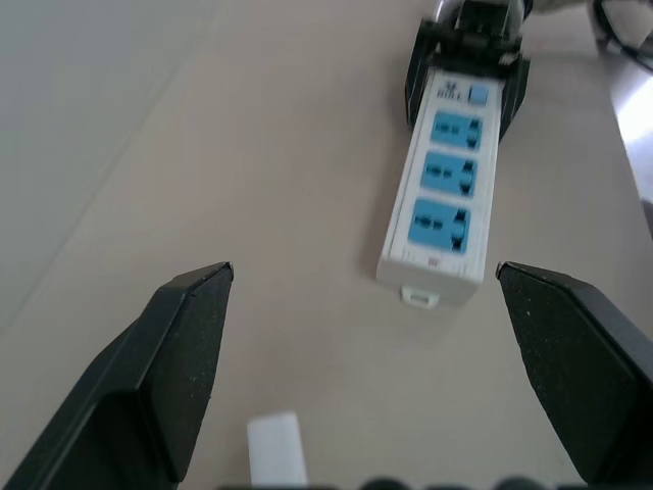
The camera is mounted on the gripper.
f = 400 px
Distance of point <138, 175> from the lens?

around 29 centimeters

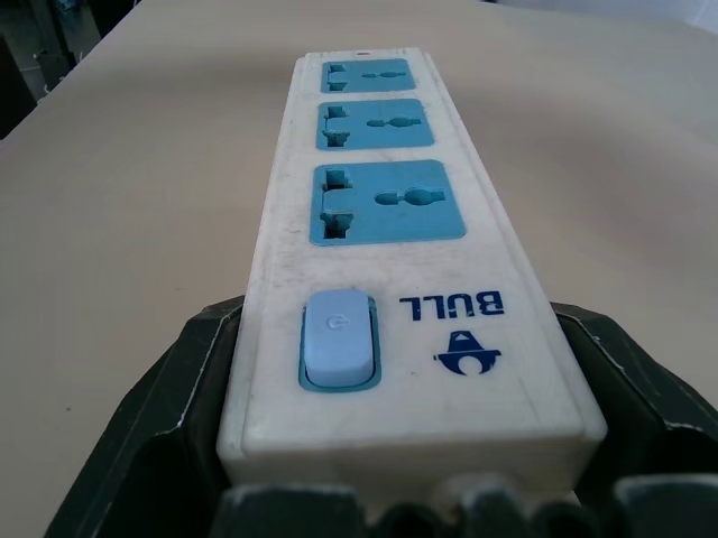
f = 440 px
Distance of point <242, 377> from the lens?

around 7 centimeters

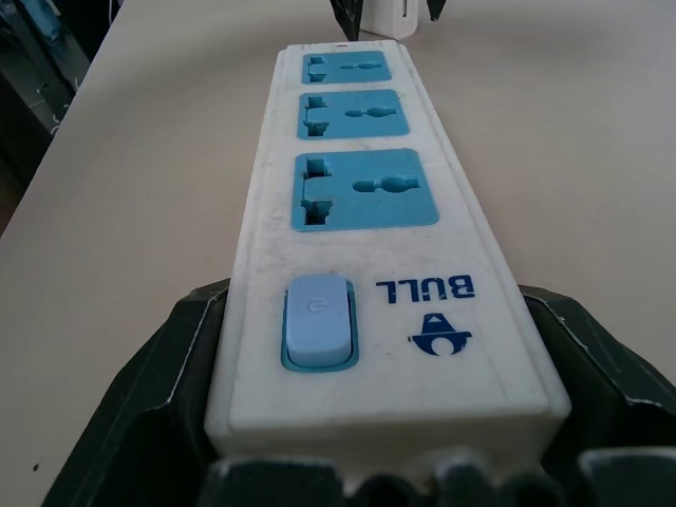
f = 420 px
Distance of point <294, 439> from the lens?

around 6 centimeters

